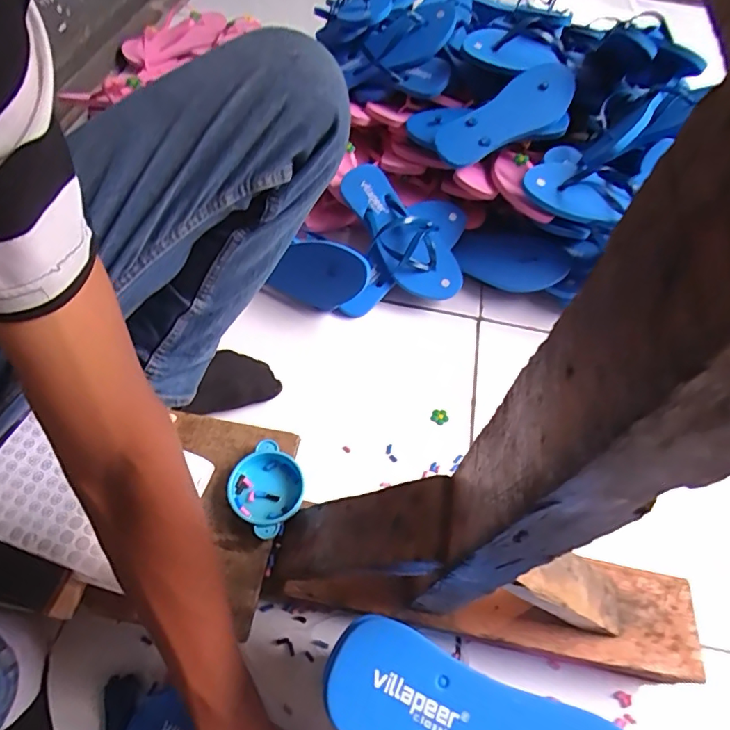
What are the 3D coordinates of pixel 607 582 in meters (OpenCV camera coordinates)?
(0.236, 0.212, 0.486)

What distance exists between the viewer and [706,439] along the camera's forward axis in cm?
12.4

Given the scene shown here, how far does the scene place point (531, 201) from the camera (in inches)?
28.00

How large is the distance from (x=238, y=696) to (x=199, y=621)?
0.283 ft

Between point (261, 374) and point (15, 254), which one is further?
point (261, 374)

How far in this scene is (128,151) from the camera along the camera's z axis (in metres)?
0.365

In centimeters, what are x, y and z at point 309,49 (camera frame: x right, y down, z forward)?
(-4.2, -23.4, 37.1)

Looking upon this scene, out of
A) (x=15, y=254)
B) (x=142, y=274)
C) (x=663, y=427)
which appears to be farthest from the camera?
(x=142, y=274)

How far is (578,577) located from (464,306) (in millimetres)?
433

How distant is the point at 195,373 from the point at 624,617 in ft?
1.676

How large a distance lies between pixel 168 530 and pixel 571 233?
66.8cm

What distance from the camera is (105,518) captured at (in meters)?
0.329

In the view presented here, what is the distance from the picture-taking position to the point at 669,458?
13.7 cm

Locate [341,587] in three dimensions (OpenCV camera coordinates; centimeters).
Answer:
(-2.2, 20.9, 47.0)

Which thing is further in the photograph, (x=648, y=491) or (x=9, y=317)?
(x=9, y=317)

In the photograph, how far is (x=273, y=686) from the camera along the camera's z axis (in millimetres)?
487

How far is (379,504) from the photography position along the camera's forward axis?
389 mm

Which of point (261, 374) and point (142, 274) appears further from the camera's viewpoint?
point (261, 374)

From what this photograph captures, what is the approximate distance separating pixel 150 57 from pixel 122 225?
0.849 meters

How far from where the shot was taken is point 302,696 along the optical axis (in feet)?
1.592

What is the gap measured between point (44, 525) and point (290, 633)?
25.6 centimetres

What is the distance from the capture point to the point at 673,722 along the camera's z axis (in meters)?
0.486

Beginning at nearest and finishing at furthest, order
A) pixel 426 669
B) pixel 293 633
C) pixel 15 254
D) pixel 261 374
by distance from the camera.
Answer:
pixel 15 254
pixel 426 669
pixel 293 633
pixel 261 374
